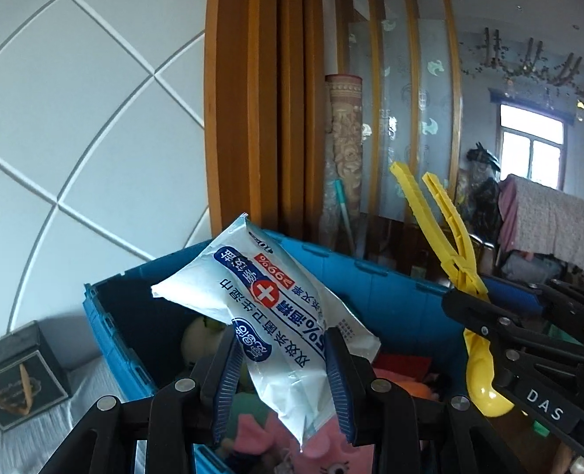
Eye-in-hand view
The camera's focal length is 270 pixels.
the white wet-wipe packet near 272,315 distance from lens (cm): 11.2
the spot at 255,107 range from camera (cm): 73.1
depth difference (the spot at 162,76 farther than the open blue plastic crate near 399,302) (cm): 17.9
3D distance between the open blue plastic crate near 399,302 and the white wet-wipe packet near 272,315 (cm): 37.3
farther from lens, the spot at 254,66 or the spot at 325,147: spot at 325,147
